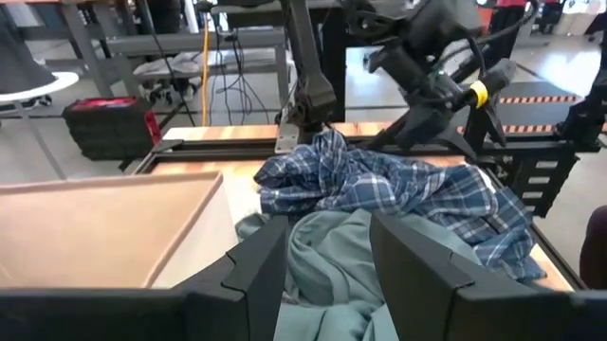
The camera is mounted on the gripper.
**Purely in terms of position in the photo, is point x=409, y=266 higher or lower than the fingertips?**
Lower.

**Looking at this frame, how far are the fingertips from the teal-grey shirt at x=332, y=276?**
25.4 centimetres.

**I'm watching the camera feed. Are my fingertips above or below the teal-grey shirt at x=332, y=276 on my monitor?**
Above.

